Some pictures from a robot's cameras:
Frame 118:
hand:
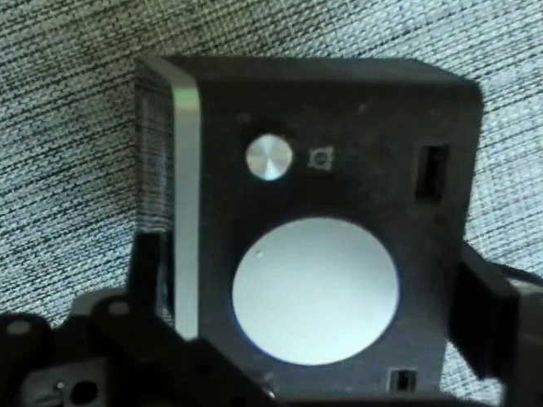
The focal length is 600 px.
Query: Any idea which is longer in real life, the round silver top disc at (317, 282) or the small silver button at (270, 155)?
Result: The round silver top disc.
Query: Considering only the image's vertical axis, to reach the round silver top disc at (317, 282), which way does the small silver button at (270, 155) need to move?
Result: Down.
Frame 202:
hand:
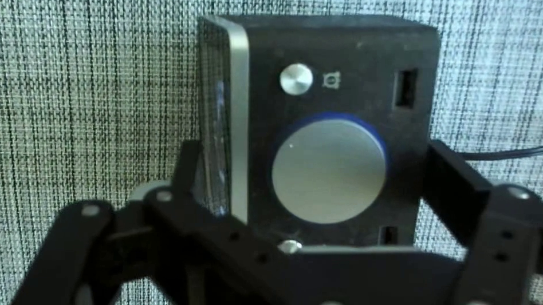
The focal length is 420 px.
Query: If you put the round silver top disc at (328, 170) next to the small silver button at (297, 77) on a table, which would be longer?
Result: The round silver top disc.
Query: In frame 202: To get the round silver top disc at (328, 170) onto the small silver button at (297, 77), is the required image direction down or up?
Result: Up.
